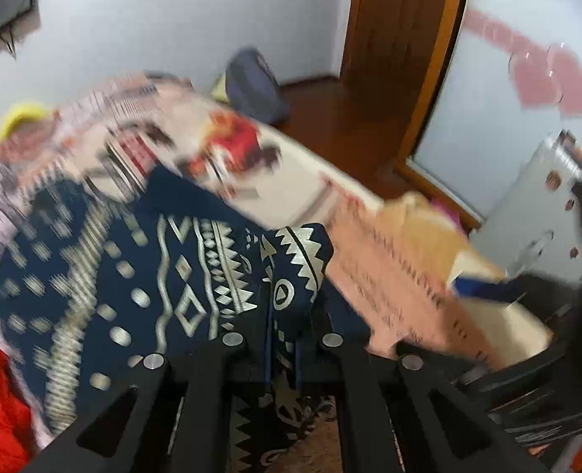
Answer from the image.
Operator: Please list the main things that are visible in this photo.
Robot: Dark patterned cloth, printed bedspread, black gripper, wooden frame
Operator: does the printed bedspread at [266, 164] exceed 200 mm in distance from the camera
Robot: Yes.
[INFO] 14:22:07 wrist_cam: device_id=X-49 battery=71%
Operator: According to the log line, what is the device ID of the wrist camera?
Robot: The device ID is X-49.
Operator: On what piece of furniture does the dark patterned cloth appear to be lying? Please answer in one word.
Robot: Bed
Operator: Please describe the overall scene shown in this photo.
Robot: A dark blue cloth with a pale pattern lies on a colourful printed cover, and part of it is bunched up near a black gripper. Behind it are a pale wall, a brown floor and a wooden frame. A pale surface with pink heart shapes is visible at the upper right.
